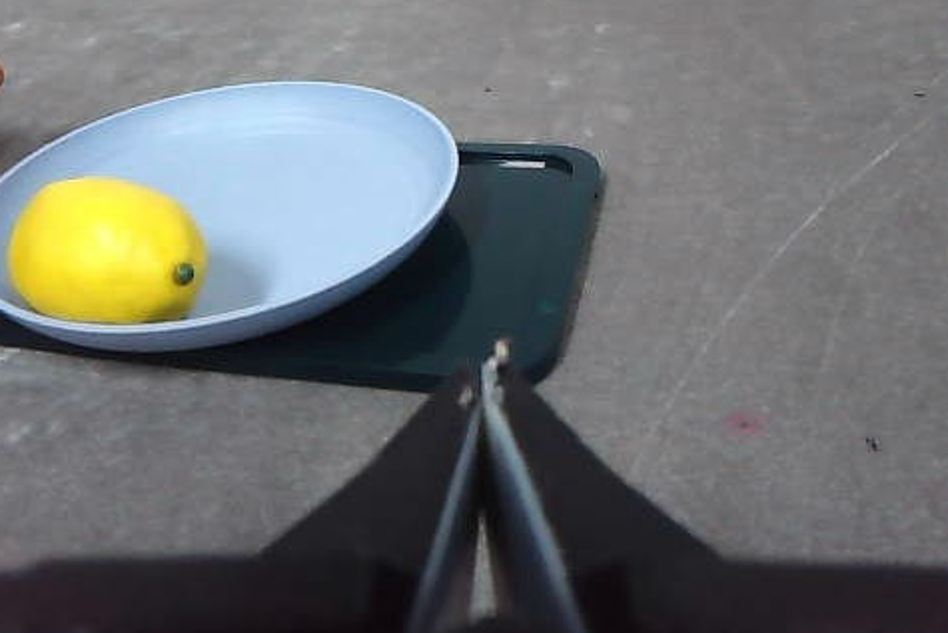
What's the straight distance from the lemon at (104, 252) over to the plate at (328, 162)? Measure in m. Reply in plain English.
Answer:
Straight line: 0.138 m.
How wide is the lemon where the fingers would close on it? Measure in m. Reply in plain English.
Answer:
I'd estimate 0.066 m.
Camera-wise, the plate or the lemon, which is closer? Reply in plain English.
Answer:
Pretty sure it's the lemon.
